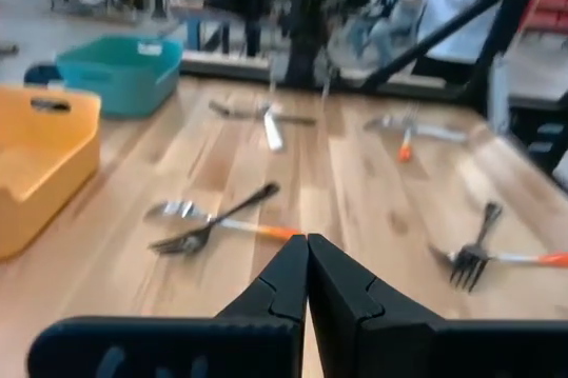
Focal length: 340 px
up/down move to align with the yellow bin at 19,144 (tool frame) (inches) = down 1.2
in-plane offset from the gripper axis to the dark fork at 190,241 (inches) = left 3.7, then down 4.0
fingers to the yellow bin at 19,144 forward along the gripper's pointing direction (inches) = 12.1
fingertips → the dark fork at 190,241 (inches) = 9.3
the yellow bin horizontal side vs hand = left
